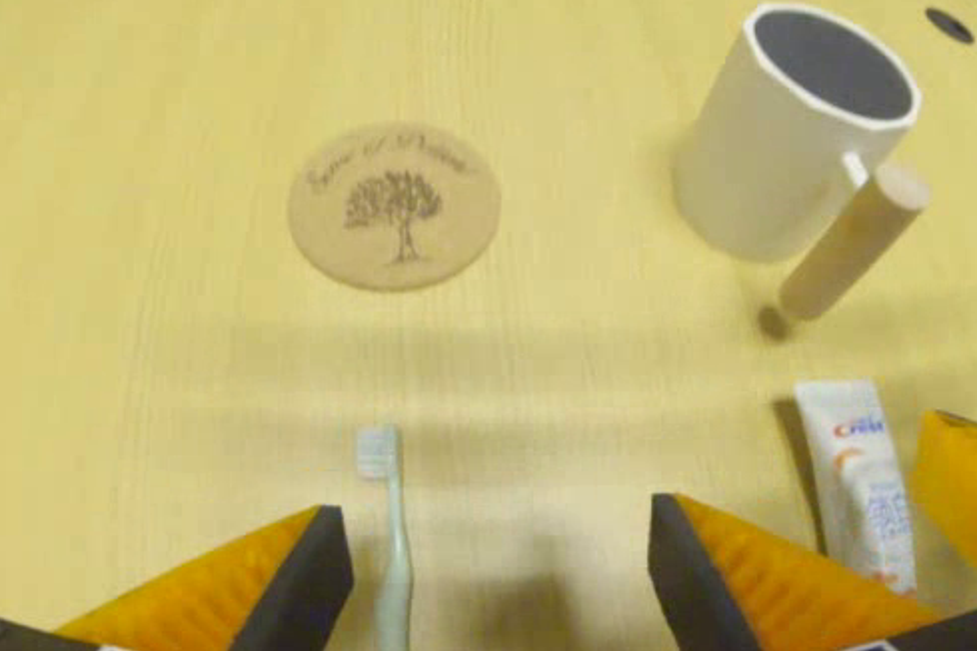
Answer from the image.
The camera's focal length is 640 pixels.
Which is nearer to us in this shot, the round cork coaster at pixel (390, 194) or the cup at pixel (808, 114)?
The cup, it seems.
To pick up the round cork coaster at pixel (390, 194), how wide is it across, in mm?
98 mm or so.
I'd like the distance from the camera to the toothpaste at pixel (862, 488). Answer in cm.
The toothpaste at pixel (862, 488) sits about 19.1 cm away.
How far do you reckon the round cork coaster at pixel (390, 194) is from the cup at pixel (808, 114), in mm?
It comes to 186 mm.
